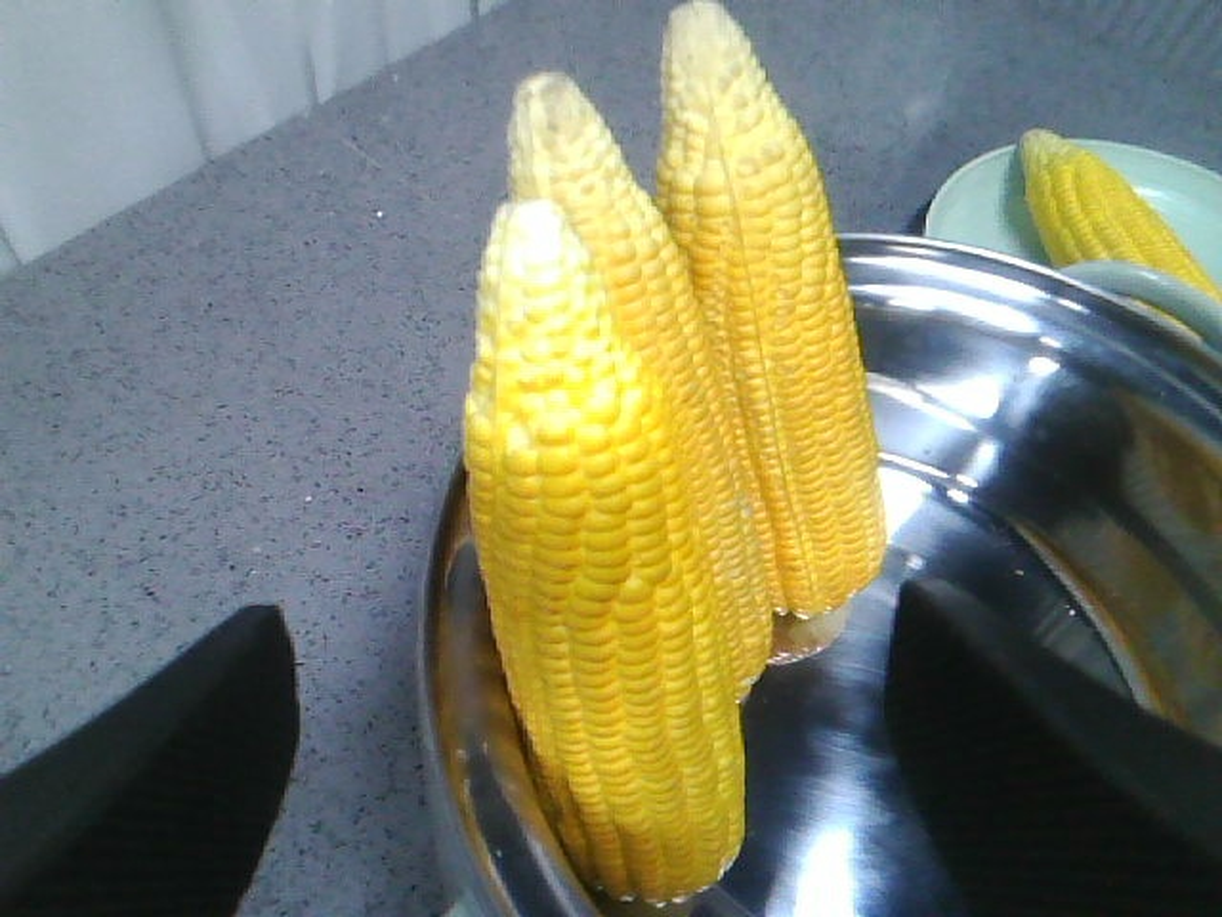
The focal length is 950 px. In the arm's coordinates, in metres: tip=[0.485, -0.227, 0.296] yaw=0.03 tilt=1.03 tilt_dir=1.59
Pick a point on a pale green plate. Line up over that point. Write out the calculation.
Pale green plate: pixel (978, 209)
Going straight down, the gripper lands at: (567, 844)
Error right in the image ≈ 0.213 m
Error up in the image ≈ 0.339 m
Image right, in the arm's axes = (cos(yaw), sin(yaw)) = (cos(0.03), sin(0.03)) = (1.000, 0.030)
Image up, in the arm's axes = (-sin(yaw), cos(yaw)) = (-0.030, 1.000)
Move = error right × image right + error up × image up = 0.213 × (1.000, 0.030) + 0.339 × (-0.030, 1.000) = (0.203, 0.345) m
Target = tip + move = (0.485, -0.227) + (0.203, 0.345) = (0.688, 0.118) m
Distance to move = √(0.203² + 0.345²) = 0.400 m
Lined up already (within 0.02 m)? 0.400 ≥ 0.02, so no
